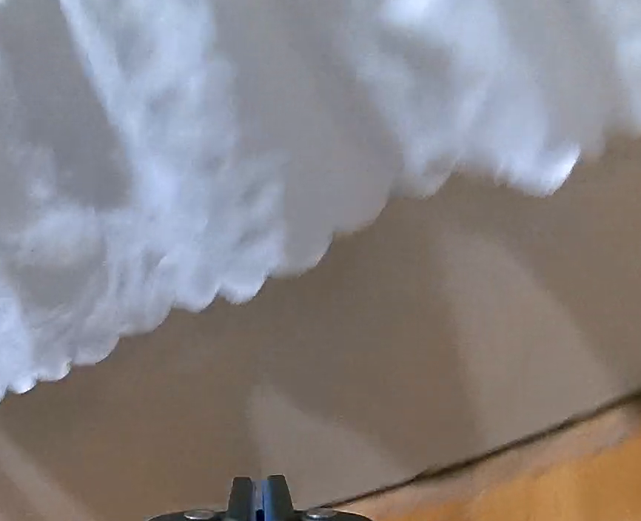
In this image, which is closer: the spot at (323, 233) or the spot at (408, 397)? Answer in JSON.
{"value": "spot at (323, 233)"}
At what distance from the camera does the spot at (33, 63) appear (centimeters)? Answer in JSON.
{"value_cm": 23.2}
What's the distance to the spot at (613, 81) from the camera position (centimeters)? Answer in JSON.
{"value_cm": 19.0}
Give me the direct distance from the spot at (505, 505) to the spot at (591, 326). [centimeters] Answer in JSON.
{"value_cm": 11.2}
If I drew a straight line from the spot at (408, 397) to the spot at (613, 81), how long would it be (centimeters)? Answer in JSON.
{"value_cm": 20.6}
